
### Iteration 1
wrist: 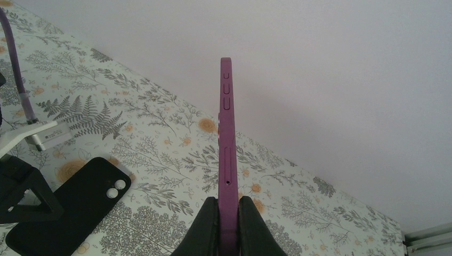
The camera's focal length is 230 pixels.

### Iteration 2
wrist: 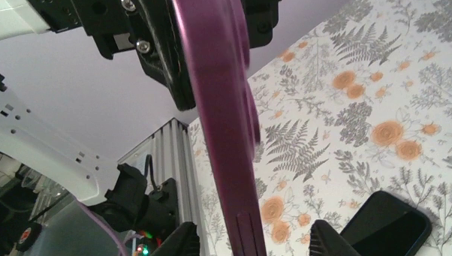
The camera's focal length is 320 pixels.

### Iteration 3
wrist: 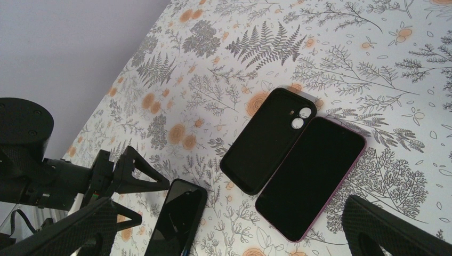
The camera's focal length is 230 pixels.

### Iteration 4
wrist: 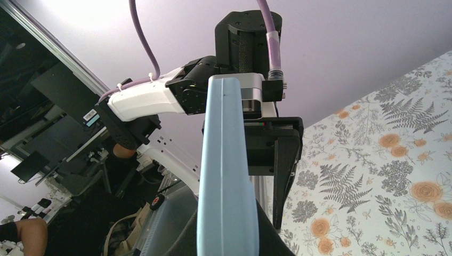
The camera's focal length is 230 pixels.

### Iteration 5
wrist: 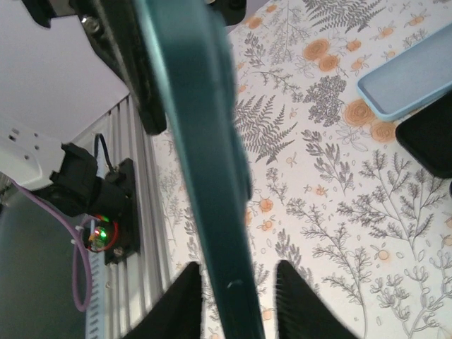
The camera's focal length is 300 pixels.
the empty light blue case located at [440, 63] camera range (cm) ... 33.3
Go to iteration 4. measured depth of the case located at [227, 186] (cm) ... 7.1
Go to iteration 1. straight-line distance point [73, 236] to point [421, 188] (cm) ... 61.1
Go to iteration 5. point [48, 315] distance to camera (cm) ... 52.3
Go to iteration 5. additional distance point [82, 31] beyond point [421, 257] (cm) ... 34.3
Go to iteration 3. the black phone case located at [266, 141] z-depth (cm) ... 32.3
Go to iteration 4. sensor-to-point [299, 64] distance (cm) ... 70.0
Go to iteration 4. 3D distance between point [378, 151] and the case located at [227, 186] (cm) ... 55.7
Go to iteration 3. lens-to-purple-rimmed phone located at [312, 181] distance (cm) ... 26.9
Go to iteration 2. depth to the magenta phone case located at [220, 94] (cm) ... 5.2
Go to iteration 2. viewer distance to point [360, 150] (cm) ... 43.5
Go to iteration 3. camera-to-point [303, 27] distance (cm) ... 36.8
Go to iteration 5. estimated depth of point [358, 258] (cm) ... 29.2
